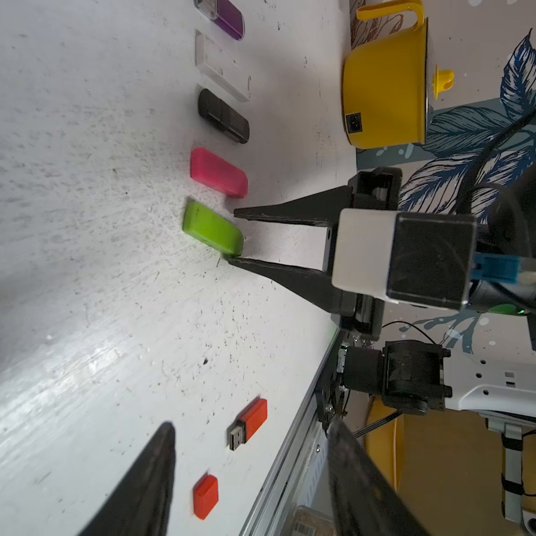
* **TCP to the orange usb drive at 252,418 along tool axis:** 10.2 cm
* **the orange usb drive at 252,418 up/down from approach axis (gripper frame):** down: 12.8 cm
